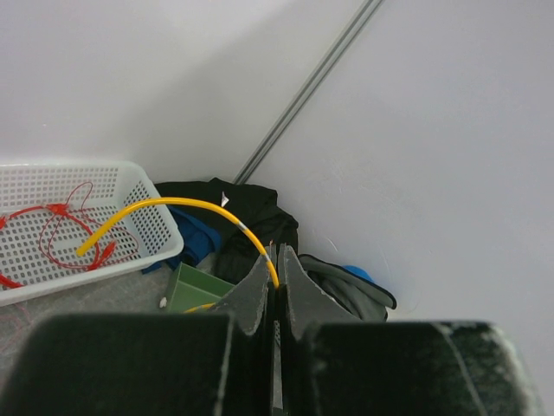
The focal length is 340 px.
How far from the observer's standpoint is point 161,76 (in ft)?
2.13

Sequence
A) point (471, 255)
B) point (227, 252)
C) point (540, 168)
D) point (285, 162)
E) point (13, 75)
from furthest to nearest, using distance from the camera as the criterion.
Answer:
point (285, 162) > point (227, 252) > point (471, 255) > point (540, 168) > point (13, 75)

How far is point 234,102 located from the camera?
830mm

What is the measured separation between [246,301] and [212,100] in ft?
2.50

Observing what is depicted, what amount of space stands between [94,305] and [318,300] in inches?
26.67

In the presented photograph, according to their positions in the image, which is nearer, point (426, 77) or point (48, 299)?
point (48, 299)

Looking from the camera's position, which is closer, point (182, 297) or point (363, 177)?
point (182, 297)

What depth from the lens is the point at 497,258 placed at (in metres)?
0.71

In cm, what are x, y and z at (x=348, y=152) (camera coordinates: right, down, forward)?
(17.5, -14.8, 89.5)

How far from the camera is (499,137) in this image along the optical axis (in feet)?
2.25

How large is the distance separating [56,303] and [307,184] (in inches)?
25.96

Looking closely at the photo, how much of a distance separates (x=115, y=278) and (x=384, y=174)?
656mm

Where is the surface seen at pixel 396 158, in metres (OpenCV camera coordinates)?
(0.276, -0.124, 0.820)

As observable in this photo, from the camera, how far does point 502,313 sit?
2.347ft

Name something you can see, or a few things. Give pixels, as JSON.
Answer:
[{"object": "yellow wire", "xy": [186, 201]}]

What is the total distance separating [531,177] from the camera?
66.0 centimetres

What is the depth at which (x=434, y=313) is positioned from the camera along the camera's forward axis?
2.637 ft

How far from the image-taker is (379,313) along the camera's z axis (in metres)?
0.81
